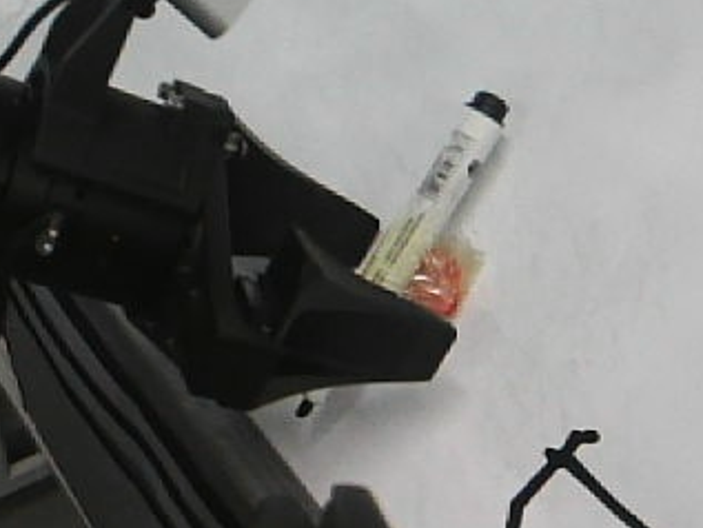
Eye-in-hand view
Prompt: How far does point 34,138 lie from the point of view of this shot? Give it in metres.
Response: Its depth is about 0.287 metres.

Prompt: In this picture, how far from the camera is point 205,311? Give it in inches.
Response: It's roughly 11.6 inches from the lens.

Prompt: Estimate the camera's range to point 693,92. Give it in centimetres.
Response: 33.8 centimetres.

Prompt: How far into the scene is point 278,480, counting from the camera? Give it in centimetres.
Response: The depth is 39.1 centimetres.

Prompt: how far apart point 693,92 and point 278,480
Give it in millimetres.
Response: 193 millimetres

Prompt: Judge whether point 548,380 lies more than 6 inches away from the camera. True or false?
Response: true

